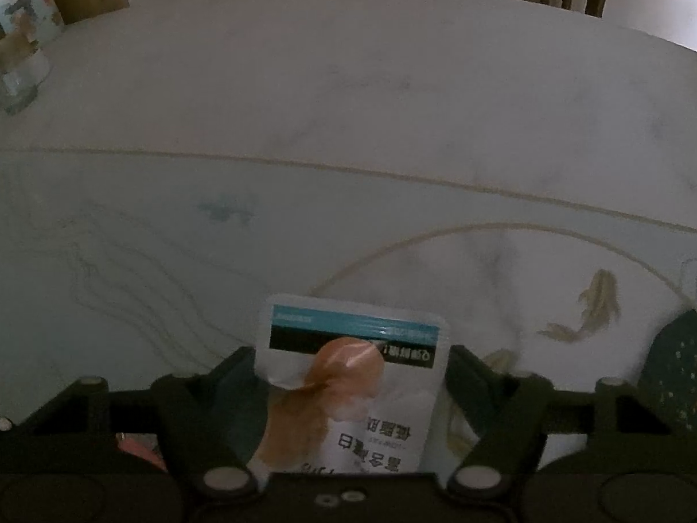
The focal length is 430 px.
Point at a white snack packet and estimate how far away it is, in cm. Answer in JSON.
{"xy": [358, 380], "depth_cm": 13.2}
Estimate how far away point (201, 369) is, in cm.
17.3
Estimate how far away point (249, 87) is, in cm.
30.0
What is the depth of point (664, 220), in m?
0.20
